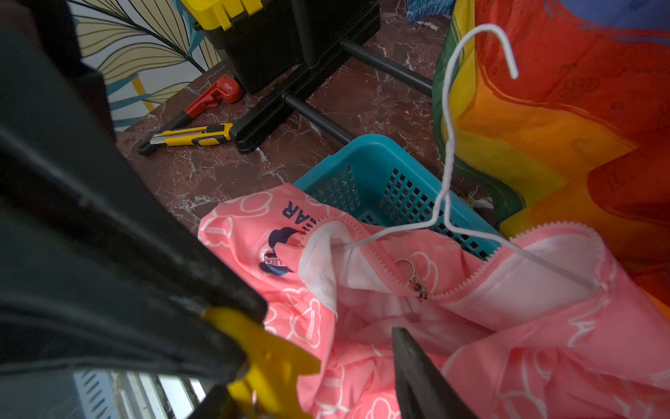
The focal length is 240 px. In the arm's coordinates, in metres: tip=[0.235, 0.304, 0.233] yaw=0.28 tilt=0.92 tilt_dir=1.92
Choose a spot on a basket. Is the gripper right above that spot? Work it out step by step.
Basket: pixel (371, 181)
Where the gripper would land: (340, 335)
Error right in the picture ≈ 0.038 m
Error up in the picture ≈ 0.168 m
Picture right, in the arm's axes = (cos(yaw), sin(yaw)) = (cos(0.28), sin(0.28)) = (0.961, 0.276)
Picture up, in the arm's axes = (-sin(yaw), cos(yaw)) = (-0.276, 0.961)
Move = error right × picture right + error up × picture up = 0.038 × (0.961, 0.276) + 0.168 × (-0.276, 0.961) = (-0.010, 0.172) m
Target = tip + move = (0.235, 0.304) + (-0.010, 0.172) = (0.225, 0.476) m
Distance to move = √((-0.010)² + 0.172²) = 0.172 m
Lined up (within 0.02 m)? 0.172 ≥ 0.02, so no
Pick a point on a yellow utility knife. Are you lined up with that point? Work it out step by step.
Yellow utility knife: pixel (201, 136)
Where the gripper would land: (340, 335)
Error right in the picture ≈ -0.251 m
Error up in the picture ≈ 0.290 m
Picture right, in the arm's axes = (cos(yaw), sin(yaw)) = (cos(0.28), sin(0.28)) = (0.961, 0.276)
Picture up, in the arm's axes = (-sin(yaw), cos(yaw)) = (-0.276, 0.961)
Move = error right × picture right + error up × picture up = -0.251 × (0.961, 0.276) + 0.290 × (-0.276, 0.961) = (-0.321, 0.209) m
Target = tip + move = (0.235, 0.304) + (-0.321, 0.209) = (-0.086, 0.513) m
Distance to move = √((-0.321)² + 0.209²) = 0.383 m
Lined up (within 0.02 m)? 0.383 ≥ 0.02, so no
